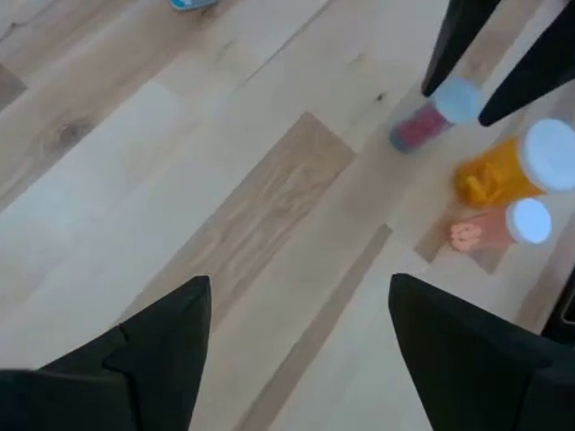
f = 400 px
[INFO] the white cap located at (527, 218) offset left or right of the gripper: Right 14.0cm.
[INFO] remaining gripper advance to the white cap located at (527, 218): 11.5cm.
